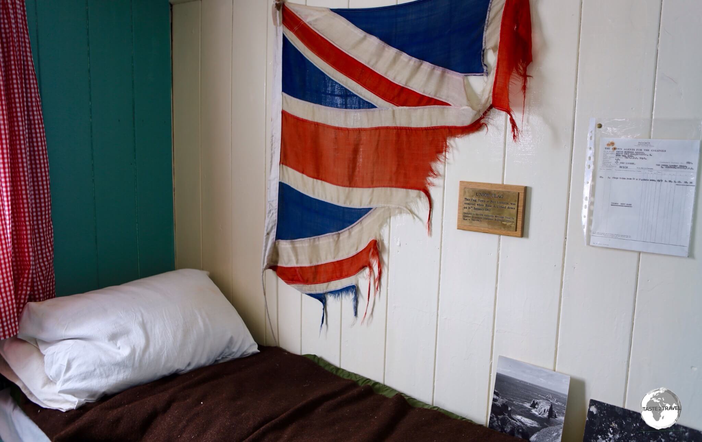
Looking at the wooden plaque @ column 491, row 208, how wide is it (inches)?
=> I'd say 6.1 inches.
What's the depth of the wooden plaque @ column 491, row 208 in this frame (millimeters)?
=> About 1456 millimeters.
